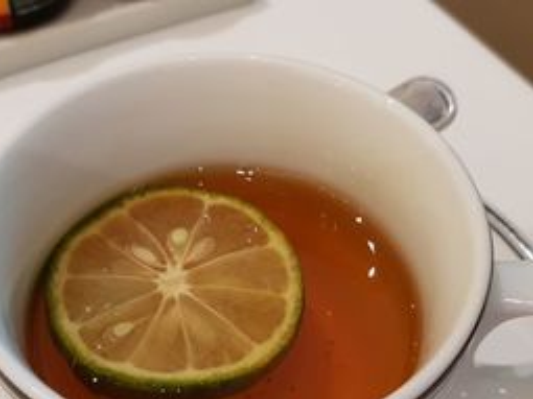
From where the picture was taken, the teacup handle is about 9.7 inches away.
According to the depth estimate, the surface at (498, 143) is 14.1 inches from the camera.
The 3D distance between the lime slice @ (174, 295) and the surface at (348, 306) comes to 1.4 inches.
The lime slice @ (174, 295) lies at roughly 11.6 inches from the camera.
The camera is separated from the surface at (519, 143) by 14.1 inches.
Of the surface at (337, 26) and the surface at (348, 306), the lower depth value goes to the surface at (348, 306).
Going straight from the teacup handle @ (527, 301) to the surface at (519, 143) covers 4.7 inches.
